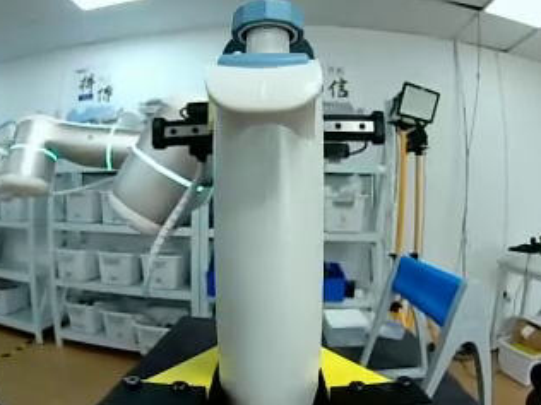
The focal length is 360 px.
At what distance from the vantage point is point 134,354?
232.1 centimetres

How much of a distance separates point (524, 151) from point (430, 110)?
4.923ft

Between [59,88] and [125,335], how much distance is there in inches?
91.73

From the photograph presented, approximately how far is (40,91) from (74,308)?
82.91 inches

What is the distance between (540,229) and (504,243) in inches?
18.00

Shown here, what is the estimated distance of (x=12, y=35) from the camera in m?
2.431

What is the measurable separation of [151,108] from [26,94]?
1800 mm

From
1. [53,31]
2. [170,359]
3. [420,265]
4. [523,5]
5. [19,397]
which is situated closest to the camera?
[420,265]

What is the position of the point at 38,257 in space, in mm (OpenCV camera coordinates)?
(-1972, 442, 2590)

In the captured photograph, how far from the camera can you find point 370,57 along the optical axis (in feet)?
8.978

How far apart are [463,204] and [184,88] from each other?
8.124ft

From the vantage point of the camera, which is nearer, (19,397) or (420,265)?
(420,265)

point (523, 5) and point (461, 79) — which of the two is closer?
point (523, 5)

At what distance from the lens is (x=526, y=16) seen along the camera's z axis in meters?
1.977

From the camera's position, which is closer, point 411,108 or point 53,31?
point 411,108

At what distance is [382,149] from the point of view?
222.5 cm

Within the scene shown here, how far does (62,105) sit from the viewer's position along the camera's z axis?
2857 mm

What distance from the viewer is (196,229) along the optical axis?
2233 millimetres

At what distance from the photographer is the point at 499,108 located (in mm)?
2673

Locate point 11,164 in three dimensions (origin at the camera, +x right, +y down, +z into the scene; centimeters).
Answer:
(-57.3, -9.1, 64.8)

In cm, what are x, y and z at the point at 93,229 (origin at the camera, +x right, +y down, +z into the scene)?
(-121.6, 17.7, 226.8)

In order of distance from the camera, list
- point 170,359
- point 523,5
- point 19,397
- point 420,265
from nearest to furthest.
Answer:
point 420,265 → point 170,359 → point 19,397 → point 523,5

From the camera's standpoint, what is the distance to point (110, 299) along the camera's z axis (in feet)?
8.414
